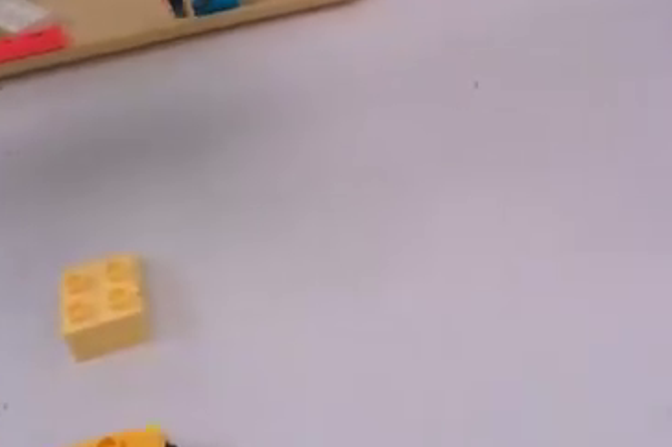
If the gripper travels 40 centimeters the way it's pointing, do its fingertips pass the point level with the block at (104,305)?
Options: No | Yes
Yes

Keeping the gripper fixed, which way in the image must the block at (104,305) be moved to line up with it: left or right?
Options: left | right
right

